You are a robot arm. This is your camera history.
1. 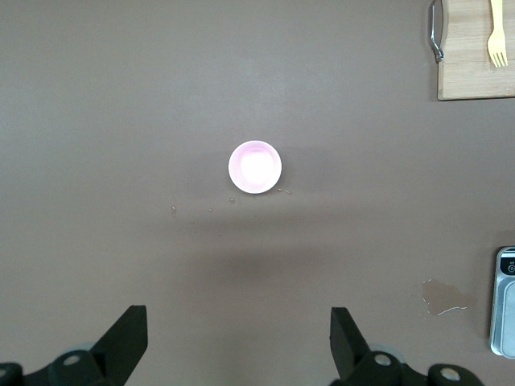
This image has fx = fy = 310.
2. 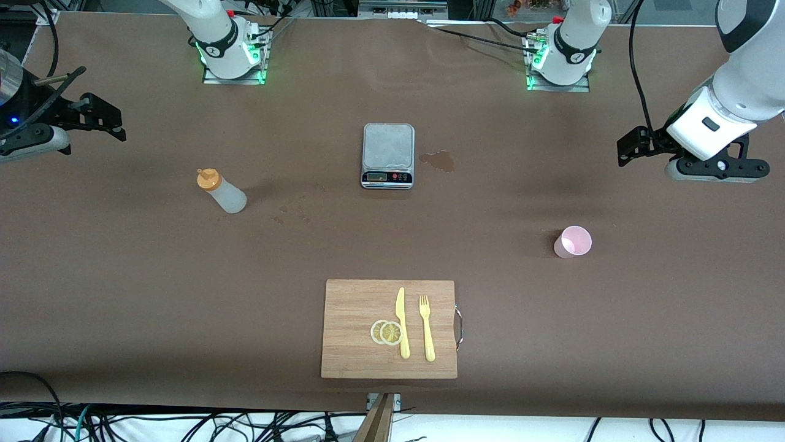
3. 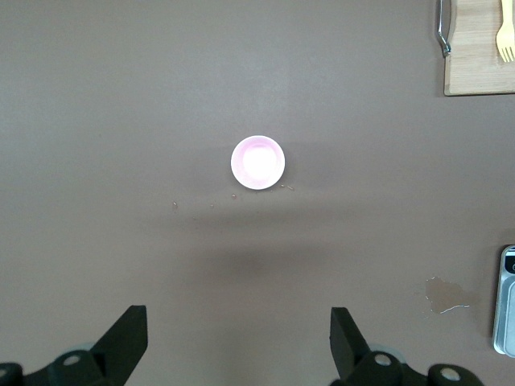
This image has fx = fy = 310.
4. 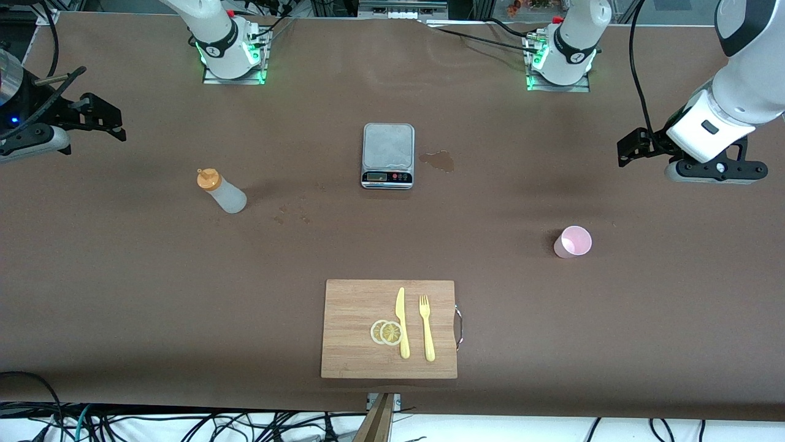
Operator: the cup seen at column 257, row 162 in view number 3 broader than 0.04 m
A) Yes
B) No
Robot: A) Yes
